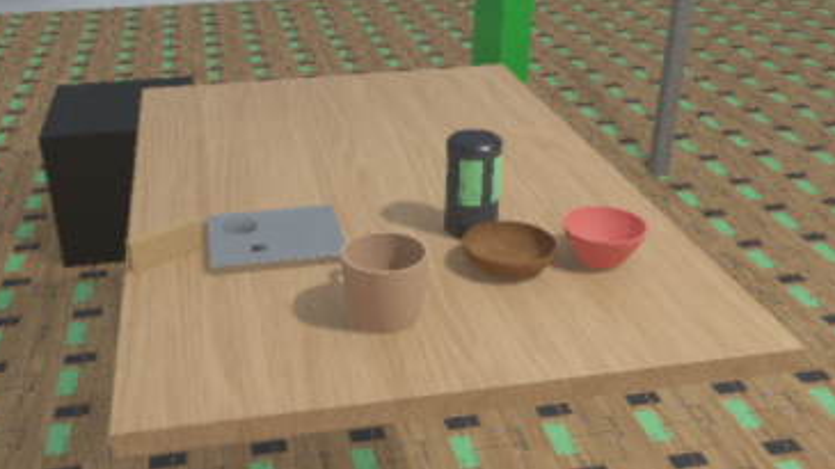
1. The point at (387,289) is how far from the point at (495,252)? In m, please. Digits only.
0.226
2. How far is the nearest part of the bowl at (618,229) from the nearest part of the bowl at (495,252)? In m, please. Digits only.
0.013
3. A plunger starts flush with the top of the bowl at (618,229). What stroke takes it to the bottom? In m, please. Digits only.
0.044
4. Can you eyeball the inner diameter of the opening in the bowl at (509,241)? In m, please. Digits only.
0.103
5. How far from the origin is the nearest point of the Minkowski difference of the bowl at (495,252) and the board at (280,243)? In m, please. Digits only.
0.132
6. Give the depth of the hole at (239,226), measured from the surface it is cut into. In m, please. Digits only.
0.010
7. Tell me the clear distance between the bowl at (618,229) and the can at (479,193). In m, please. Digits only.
0.084
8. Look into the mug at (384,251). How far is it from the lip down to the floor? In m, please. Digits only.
0.075
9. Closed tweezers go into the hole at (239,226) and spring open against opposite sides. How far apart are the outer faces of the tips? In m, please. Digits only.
0.045
